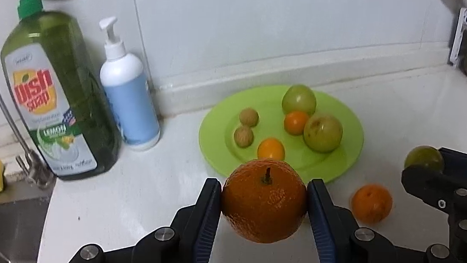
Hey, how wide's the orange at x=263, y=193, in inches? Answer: 1.4
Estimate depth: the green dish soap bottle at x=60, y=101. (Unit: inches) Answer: 9.0
